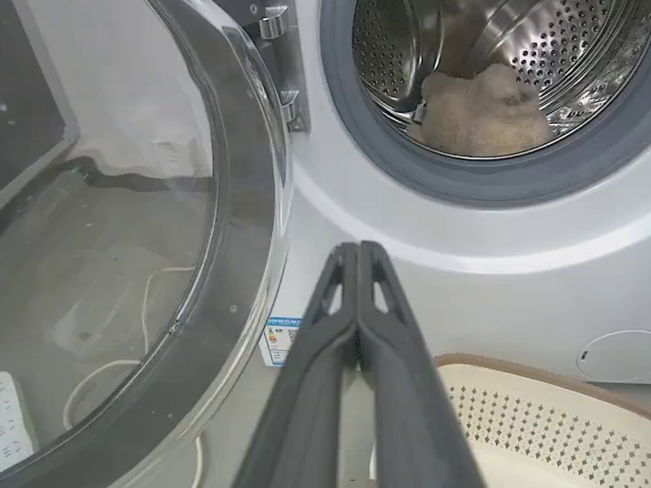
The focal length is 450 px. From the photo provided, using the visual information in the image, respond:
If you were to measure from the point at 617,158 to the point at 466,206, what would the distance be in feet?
0.51

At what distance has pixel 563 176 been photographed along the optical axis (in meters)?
0.44

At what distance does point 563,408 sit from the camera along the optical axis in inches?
19.39

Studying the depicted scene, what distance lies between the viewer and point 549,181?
443mm

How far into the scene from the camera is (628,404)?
0.44m

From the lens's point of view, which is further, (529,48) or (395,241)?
(529,48)

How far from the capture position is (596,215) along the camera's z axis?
0.45m

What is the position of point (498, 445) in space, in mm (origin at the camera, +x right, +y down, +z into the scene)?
(225, 263, 567)

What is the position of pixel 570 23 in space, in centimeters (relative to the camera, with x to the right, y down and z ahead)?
(37.0, -33.5, 62.5)

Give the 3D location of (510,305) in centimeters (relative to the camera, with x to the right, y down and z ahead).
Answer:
(22.8, 7.7, 53.3)

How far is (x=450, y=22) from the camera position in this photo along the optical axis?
0.70 metres

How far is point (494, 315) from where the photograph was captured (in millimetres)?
549

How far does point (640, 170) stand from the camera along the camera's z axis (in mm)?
415

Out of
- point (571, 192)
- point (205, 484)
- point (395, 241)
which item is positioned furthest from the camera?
point (205, 484)

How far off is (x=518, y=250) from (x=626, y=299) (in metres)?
0.15

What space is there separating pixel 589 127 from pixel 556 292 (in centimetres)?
19.4

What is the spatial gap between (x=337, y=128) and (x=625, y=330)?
0.44 m

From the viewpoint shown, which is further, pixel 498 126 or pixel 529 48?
pixel 529 48

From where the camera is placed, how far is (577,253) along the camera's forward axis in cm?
47.5

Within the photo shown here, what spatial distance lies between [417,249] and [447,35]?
0.42 m

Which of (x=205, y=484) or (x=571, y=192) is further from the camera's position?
(x=205, y=484)

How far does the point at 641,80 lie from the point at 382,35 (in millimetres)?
446

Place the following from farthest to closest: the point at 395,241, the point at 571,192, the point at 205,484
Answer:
1. the point at 205,484
2. the point at 395,241
3. the point at 571,192
